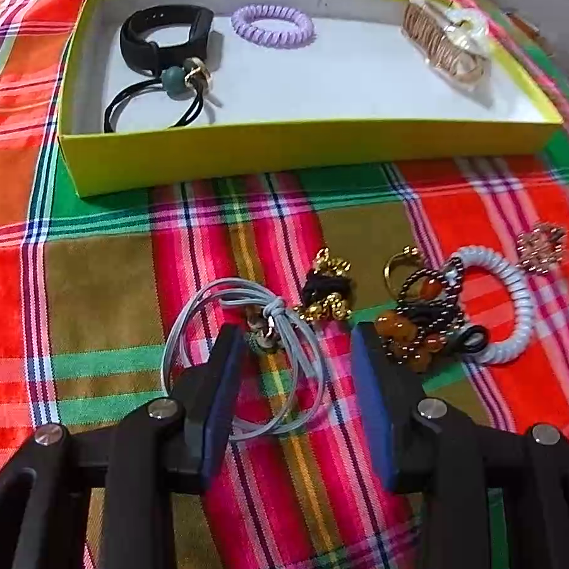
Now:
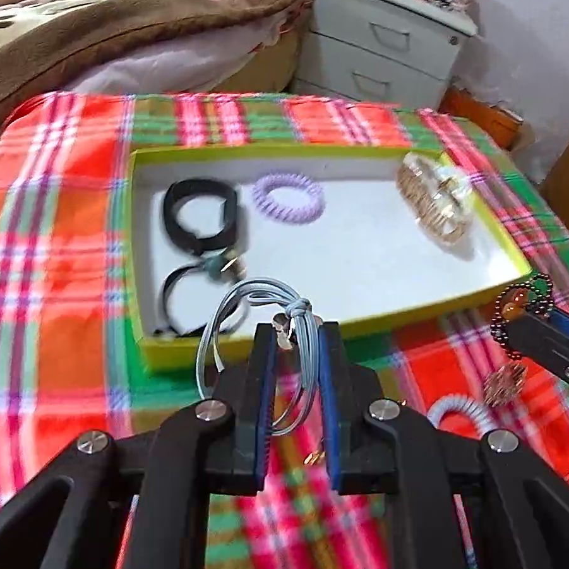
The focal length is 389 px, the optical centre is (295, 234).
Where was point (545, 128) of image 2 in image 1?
[563, 43]
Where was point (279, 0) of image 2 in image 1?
out of view
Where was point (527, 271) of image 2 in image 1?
[558, 120]
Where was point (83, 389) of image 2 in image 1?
[0, 224]
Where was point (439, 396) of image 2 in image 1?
[461, 245]
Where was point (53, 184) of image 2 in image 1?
[11, 32]
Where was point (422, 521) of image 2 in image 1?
on the gripper
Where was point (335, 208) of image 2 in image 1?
[328, 40]
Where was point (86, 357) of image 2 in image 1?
[11, 187]
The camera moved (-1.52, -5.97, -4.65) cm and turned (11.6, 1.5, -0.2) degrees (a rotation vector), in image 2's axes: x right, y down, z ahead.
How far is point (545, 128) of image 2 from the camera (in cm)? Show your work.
Same point in image 1: (563, 43)
Lens distortion: too large to triangulate
Estimated depth ≈ 122.8 cm
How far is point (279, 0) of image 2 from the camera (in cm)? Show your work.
Same point in image 1: out of view, so can't triangulate
Estimated depth ≈ 70.0 cm
